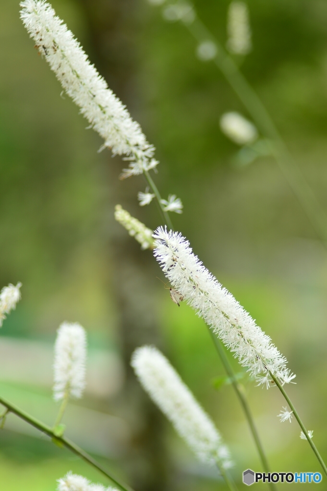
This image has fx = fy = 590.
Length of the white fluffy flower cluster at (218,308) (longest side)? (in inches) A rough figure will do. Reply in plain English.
The length of the white fluffy flower cluster at (218,308) is about 5in.
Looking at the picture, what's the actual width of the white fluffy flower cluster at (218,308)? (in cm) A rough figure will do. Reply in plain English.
From the image, the width of the white fluffy flower cluster at (218,308) is estimated at 2cm.
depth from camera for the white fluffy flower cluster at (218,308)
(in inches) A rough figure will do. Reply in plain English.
Seen from the camera, the white fluffy flower cluster at (218,308) lies at a depth of 13in.
